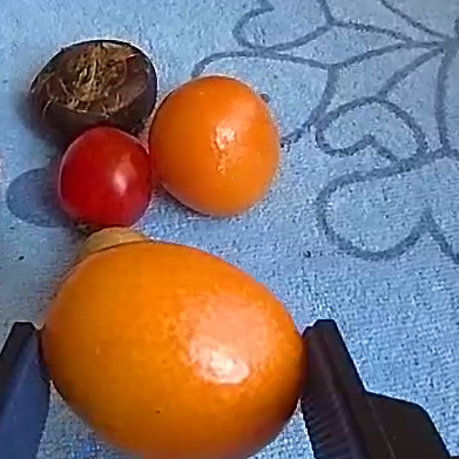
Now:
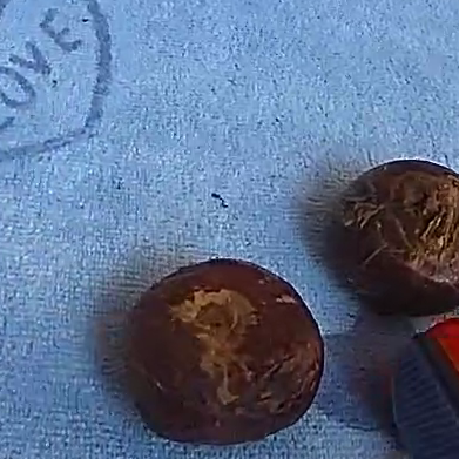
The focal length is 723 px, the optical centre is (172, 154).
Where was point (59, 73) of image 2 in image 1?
out of view
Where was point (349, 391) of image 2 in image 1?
[40, 203]
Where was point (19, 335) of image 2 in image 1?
out of view
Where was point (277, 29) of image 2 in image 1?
out of view
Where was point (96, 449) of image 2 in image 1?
out of view
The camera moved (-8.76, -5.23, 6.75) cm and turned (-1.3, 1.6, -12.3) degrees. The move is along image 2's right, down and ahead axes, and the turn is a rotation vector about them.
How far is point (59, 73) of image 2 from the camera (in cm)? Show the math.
In image 1: out of view, so can't triangulate
Depth: about 20.4 cm
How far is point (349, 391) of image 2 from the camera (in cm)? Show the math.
In image 1: (40, 203)
Lens distortion: too large to triangulate
Depth: about 15.1 cm
